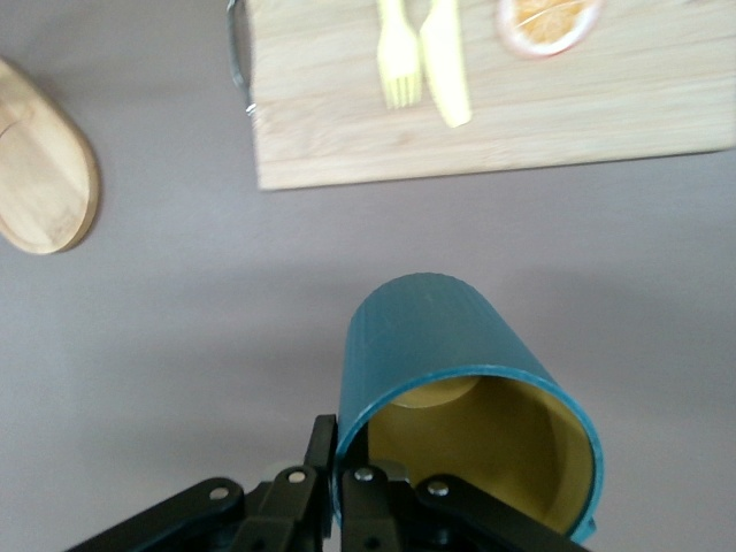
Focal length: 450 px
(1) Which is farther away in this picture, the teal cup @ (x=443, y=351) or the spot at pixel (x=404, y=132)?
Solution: The spot at pixel (x=404, y=132), it's more distant.
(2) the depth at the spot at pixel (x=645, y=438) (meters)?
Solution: That's 0.321 meters.
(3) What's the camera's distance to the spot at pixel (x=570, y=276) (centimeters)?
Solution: The depth is 31.9 centimeters.
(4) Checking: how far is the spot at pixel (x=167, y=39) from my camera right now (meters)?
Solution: I'd say 0.376 meters.
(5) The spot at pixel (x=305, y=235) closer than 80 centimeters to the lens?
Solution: yes
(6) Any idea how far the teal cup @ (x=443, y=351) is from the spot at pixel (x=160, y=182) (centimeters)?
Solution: 35.3 centimeters or so.
